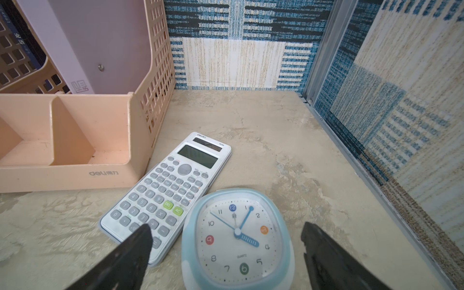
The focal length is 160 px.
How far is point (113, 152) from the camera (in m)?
0.252
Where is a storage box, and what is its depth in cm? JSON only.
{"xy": [78, 141], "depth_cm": 22.0}
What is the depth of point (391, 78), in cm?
27.8
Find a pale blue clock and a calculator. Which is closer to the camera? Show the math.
Pale blue clock: at (237, 248), depth: about 14.8 cm
Calculator: at (157, 203), depth: about 19.1 cm
Comparison: 14.8 < 19.1
Closer to the camera: pale blue clock
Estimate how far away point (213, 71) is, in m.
0.435
